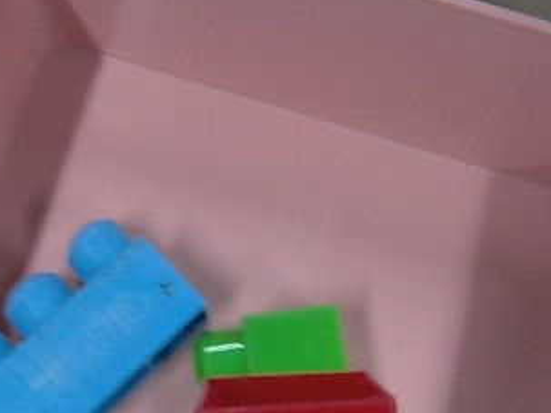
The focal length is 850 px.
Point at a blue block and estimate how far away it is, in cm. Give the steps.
Position in the image: (37, 392)
Edge pixels: (17, 288), (121, 397)
Size in pixels = sqrt((121 - 17)^2 + (397 - 288)^2) = 151 px
Actual size ≈ 5.9 cm
Distance = focal length * actual size / size in pixels = 850 * 5.9 / 151 = 33.2 cm
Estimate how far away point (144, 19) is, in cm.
34.4
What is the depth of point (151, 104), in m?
0.38
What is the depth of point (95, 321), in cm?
32.1
